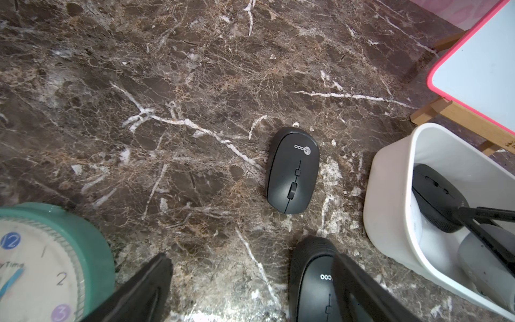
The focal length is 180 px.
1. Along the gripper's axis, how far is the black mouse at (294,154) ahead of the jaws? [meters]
Approximately 0.12 m.
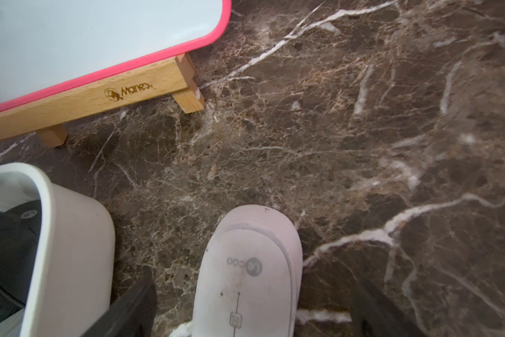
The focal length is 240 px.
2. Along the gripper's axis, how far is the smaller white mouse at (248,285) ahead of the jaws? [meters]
Approximately 0.02 m.
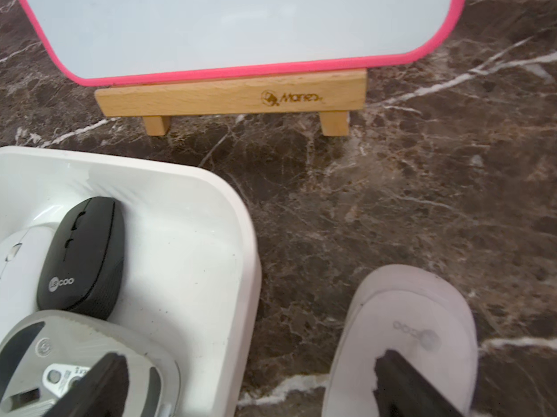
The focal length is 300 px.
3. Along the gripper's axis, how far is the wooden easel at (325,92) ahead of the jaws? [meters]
Approximately 0.12 m.
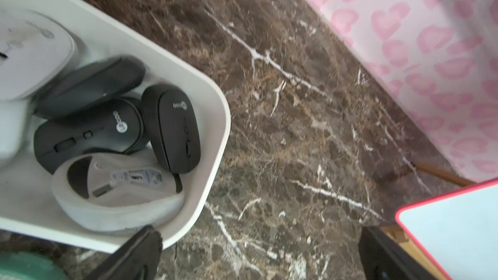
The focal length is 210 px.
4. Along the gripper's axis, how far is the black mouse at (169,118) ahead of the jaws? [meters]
Approximately 0.14 m.
